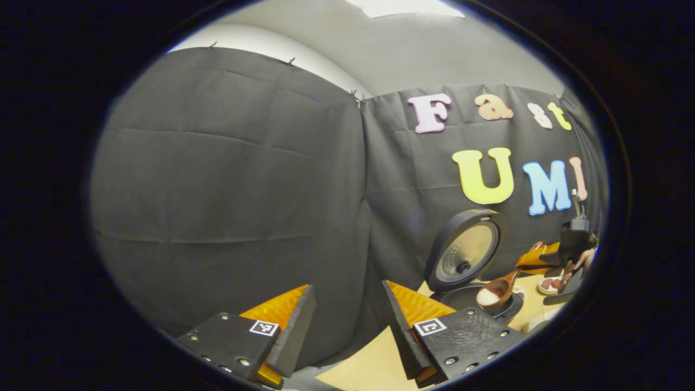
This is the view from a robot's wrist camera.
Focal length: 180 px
**Pixel column 413, row 96 farther than pixel column 323, row 223 by?
[A] 40.7 cm
[B] 20.6 cm**
B

**Which of the two, pixel column 342, row 147 or pixel column 278, row 256, is further from the camera?
[A] pixel column 342, row 147
[B] pixel column 278, row 256**
A

**which one is more distant pixel column 244, row 261 or pixel column 411, row 196
[A] pixel column 244, row 261
[B] pixel column 411, row 196**
B

